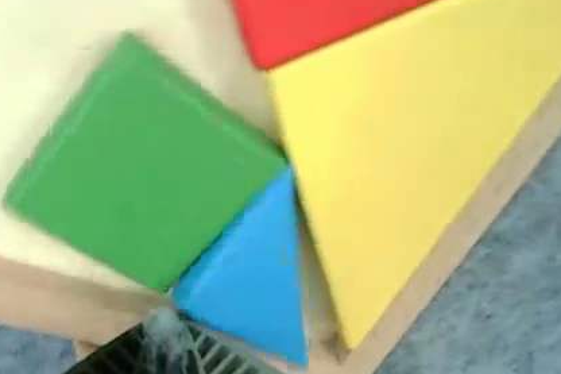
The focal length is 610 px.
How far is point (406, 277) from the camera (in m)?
0.128
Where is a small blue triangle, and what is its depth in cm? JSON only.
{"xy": [242, 288], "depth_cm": 11.9}
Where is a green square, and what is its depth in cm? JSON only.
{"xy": [144, 169], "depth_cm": 10.3}
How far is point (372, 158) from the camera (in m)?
0.110
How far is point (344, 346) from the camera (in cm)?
14.0
